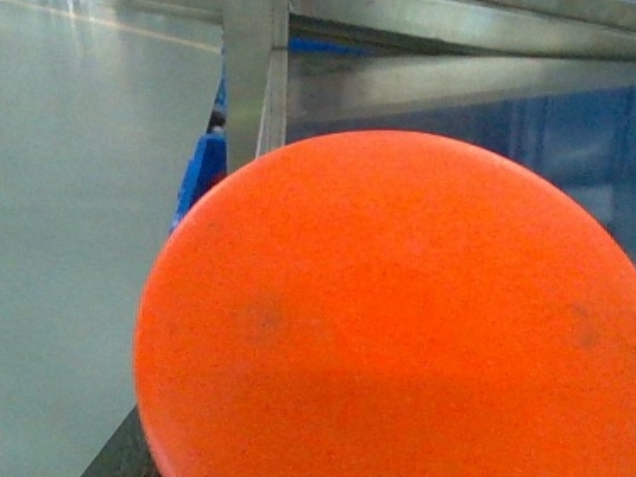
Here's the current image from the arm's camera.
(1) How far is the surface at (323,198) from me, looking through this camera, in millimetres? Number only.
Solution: 62
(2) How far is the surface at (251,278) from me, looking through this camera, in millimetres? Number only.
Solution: 63
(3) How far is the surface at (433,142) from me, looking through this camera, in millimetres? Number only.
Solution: 64
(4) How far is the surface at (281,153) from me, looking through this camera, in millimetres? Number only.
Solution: 65
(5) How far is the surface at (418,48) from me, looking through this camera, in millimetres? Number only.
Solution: 731
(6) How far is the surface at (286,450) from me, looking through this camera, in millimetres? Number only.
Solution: 63
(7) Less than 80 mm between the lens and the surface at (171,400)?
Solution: yes
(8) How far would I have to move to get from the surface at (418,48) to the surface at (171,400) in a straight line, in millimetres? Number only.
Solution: 713
